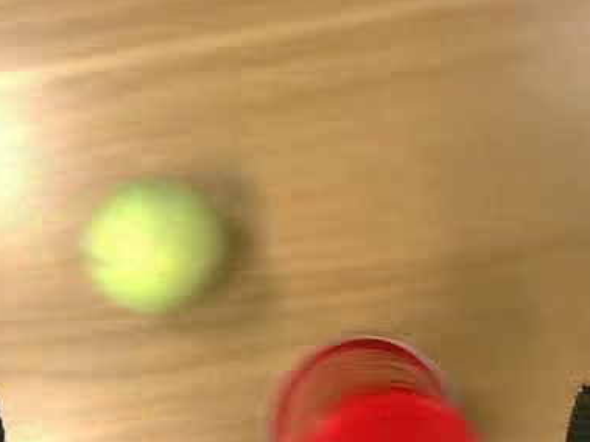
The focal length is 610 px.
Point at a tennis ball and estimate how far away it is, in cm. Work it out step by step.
Pixel: (158, 246)
Endpoints: (105, 295), (202, 198)
Apparent span = sqrt((202 - 105)**2 + (295 - 198)**2) = 137 px
Real span ~ 6.4 cm
Distance from the camera = focal length * real span / apparent span = 610 * 6.4 / 137 = 28.5 cm
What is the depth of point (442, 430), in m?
0.196
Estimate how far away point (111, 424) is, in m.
0.313
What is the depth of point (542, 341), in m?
0.311
